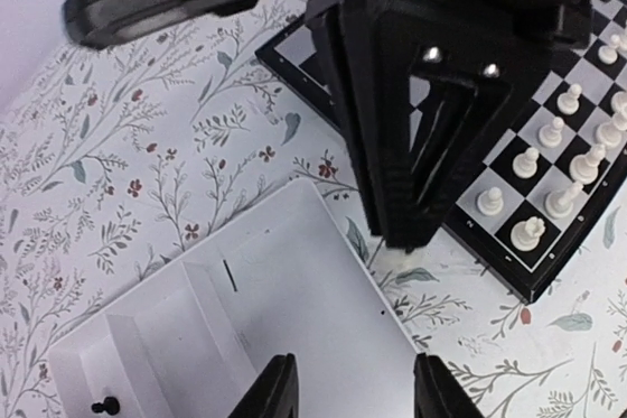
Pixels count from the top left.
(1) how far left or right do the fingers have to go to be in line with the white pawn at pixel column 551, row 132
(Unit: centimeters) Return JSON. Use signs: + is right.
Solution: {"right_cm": 12.8}
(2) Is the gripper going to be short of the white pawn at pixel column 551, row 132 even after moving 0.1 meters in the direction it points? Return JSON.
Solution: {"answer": true}
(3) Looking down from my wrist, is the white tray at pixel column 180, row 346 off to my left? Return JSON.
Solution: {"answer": true}
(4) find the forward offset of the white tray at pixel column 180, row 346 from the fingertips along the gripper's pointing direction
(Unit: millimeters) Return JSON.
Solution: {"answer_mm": 100}
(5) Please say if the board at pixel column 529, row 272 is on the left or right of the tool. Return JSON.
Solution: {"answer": "right"}
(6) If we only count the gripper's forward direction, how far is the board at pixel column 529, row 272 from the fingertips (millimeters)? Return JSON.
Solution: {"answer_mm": 100}
